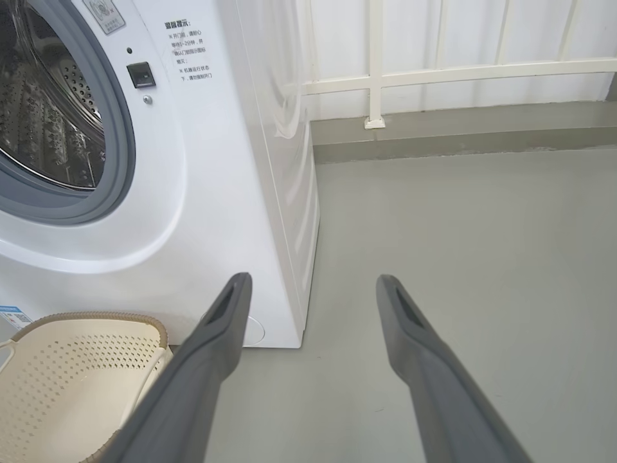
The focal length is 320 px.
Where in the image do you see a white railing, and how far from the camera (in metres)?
(471, 71), 0.941 metres

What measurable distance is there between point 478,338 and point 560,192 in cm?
51.9

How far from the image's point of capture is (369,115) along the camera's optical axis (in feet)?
3.675

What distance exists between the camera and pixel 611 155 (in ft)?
2.879

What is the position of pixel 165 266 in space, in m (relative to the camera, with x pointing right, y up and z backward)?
(-0.195, -0.048, -0.427)

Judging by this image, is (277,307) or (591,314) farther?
(591,314)

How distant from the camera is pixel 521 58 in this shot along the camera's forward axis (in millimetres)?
947

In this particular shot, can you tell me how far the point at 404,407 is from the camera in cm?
45.6

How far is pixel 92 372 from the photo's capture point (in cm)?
56.1

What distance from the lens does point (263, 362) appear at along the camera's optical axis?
542mm

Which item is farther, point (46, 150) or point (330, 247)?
point (330, 247)

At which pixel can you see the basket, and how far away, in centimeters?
(54, 386), 52.9 centimeters

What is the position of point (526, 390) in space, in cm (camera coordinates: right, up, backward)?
(31.6, -23.0, -44.8)

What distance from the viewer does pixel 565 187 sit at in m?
0.795

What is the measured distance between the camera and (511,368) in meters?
0.475

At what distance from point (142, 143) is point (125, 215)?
0.116 metres

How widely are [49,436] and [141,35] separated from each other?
61.9cm

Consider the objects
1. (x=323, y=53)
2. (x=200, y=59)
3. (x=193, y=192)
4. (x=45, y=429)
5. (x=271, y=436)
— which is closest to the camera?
(x=200, y=59)

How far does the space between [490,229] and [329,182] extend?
459 mm
